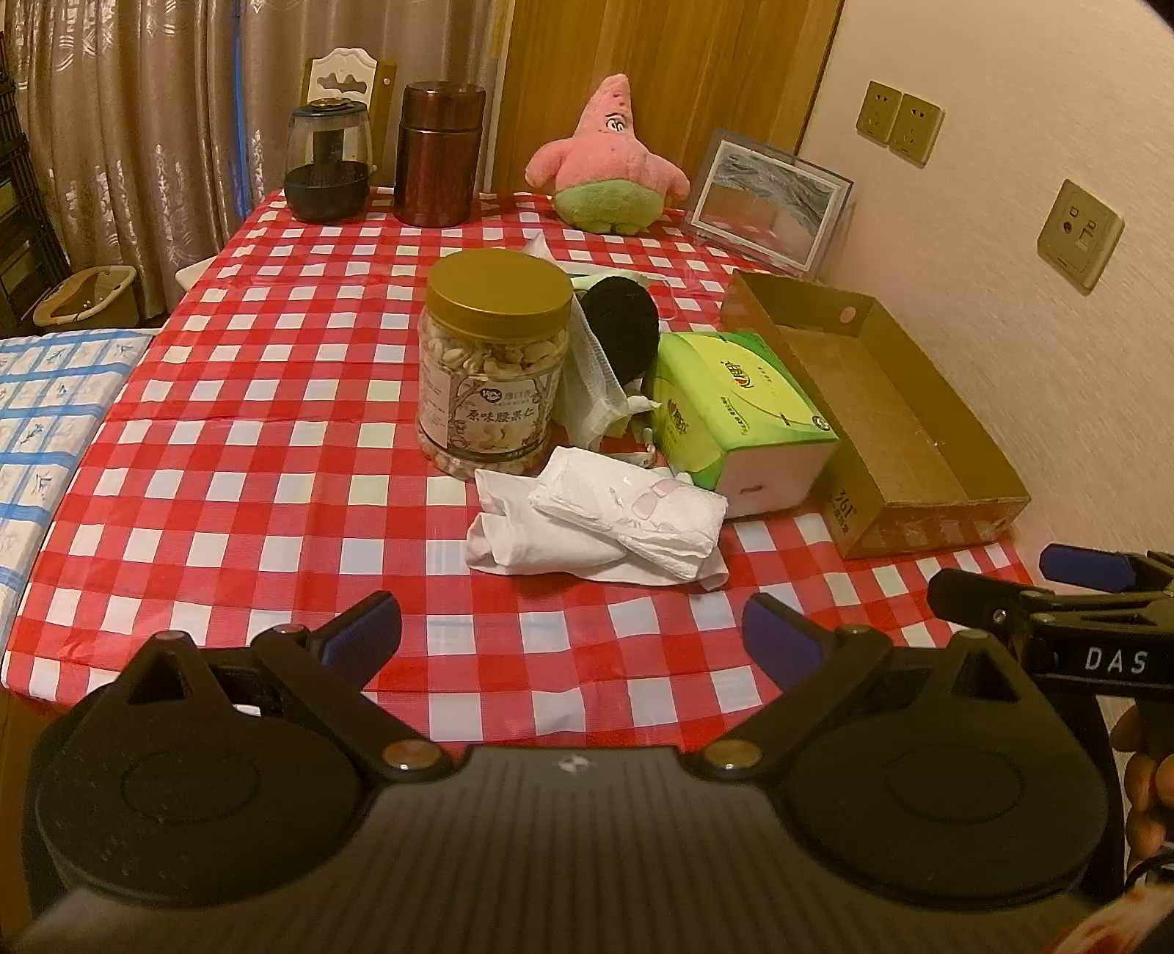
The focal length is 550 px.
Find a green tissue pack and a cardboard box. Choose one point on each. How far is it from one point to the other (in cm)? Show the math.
Green tissue pack: at (735, 422), depth ≈ 33.3 cm
Cardboard box: at (915, 475), depth ≈ 45.9 cm
Offset across the image ≈ 23.4 cm
Depth offset = 45.9 − 33.3 = 12.6 cm
Total distance = √(offset across the image² + depth offset²) = √(23.4² + 12.6²) = 26.6 cm
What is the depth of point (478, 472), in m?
0.341
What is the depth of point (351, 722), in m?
0.066
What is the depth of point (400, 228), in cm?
64.2
